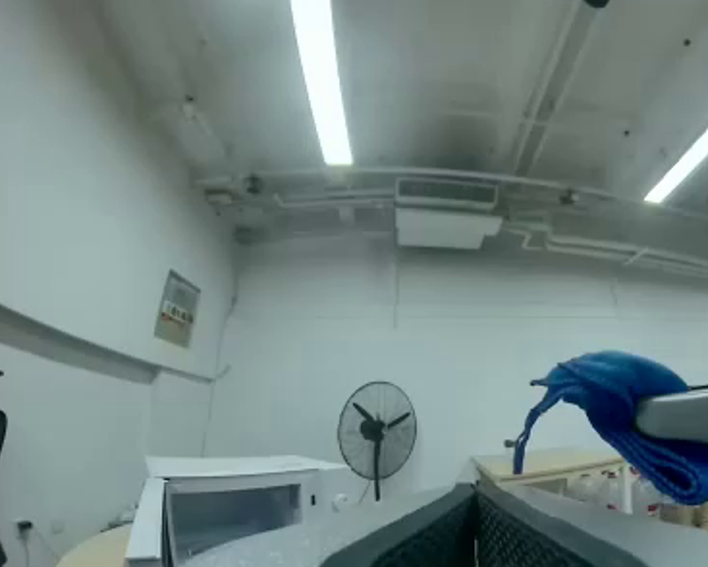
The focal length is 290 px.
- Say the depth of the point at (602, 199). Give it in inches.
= 94.7
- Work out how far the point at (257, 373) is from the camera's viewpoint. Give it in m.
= 2.836
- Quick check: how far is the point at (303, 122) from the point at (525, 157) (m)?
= 1.936
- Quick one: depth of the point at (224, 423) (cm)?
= 266.7
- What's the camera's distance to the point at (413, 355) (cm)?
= 263.7
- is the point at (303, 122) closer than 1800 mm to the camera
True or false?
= False.
